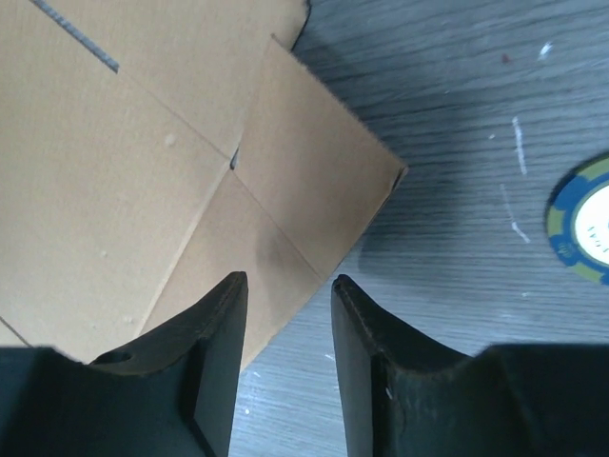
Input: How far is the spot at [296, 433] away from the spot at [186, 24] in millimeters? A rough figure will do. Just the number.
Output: 197
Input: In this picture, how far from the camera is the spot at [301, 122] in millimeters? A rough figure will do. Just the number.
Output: 142
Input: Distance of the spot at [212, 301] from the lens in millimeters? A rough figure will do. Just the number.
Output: 112
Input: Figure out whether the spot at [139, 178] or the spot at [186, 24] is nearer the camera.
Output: spot at [186, 24]
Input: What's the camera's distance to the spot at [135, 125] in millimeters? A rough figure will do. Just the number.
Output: 172
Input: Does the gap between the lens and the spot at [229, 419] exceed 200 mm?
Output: no
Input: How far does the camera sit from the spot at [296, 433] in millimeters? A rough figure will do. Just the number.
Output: 215
